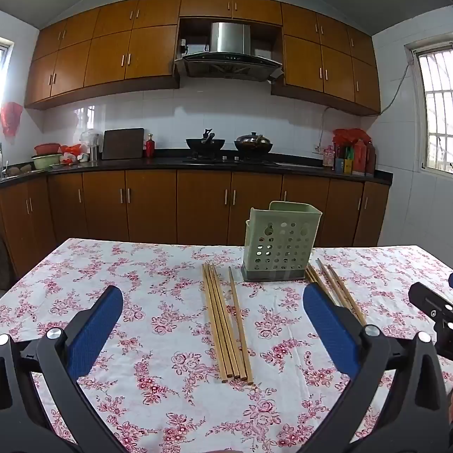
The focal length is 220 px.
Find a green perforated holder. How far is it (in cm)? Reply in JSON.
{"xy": [281, 232], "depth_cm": 37.0}
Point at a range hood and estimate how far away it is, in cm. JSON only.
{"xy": [230, 59], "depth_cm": 131.9}
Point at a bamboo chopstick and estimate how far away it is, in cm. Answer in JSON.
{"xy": [210, 267], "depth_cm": 44.2}
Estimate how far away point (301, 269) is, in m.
0.40
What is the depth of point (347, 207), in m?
1.60
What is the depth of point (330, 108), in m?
1.85
